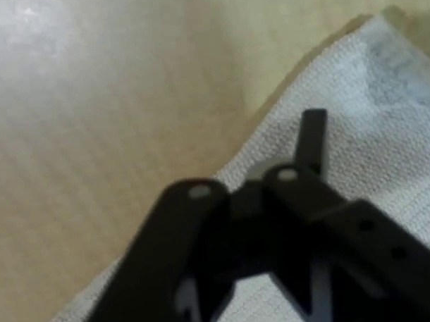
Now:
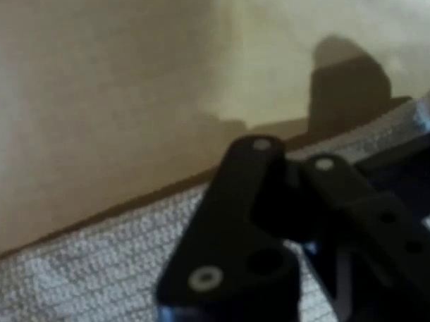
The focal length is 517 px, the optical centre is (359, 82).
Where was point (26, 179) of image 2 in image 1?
out of view
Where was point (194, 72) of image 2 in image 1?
out of view
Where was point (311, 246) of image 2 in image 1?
on the gripper
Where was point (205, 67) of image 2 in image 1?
out of view
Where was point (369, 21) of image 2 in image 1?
out of view
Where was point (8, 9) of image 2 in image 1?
out of view
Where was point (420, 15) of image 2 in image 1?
out of view
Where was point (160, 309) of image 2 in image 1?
on the gripper
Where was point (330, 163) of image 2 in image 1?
on the gripper
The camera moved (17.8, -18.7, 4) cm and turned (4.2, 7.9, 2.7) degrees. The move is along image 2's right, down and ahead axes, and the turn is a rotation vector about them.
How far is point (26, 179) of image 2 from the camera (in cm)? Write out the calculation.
In image 1: out of view, so can't triangulate
Depth by eye ~ 15.5 cm
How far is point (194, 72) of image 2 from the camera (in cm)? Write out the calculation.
In image 1: out of view, so can't triangulate
Depth by eye ~ 15.9 cm
